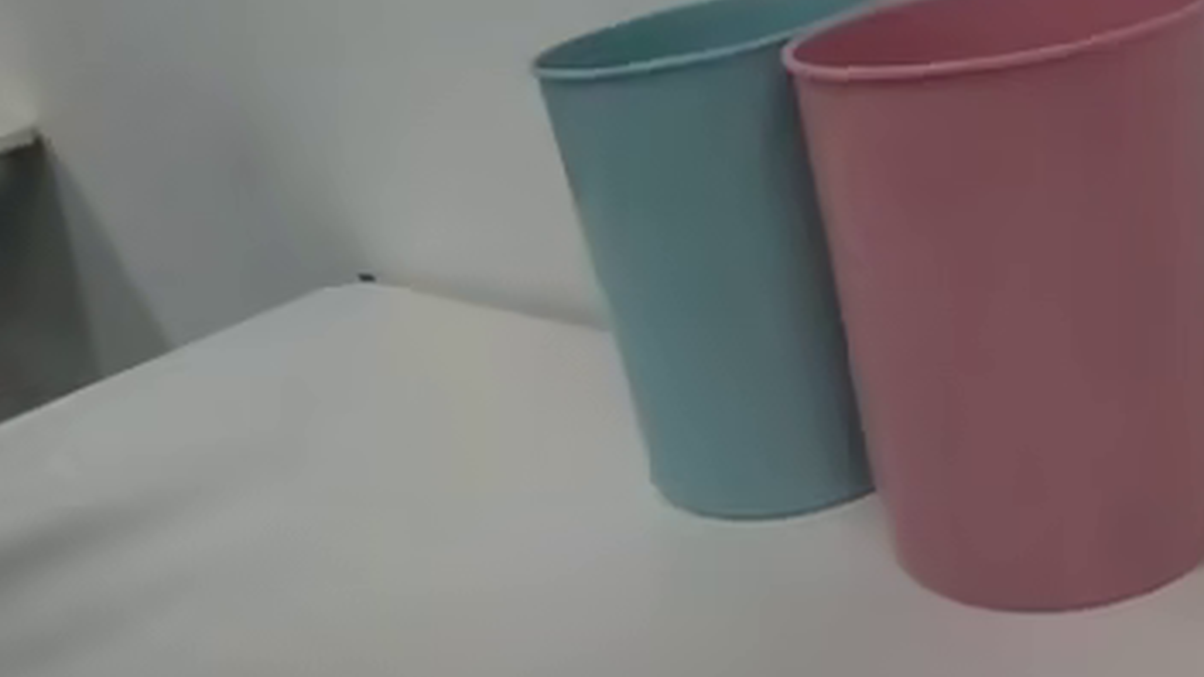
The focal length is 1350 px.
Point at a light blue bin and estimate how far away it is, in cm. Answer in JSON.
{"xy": [720, 247], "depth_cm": 58.7}
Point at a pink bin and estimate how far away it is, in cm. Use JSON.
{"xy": [1027, 278], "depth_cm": 47.6}
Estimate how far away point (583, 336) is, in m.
0.935
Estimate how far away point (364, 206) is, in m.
1.134
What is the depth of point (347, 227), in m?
1.171
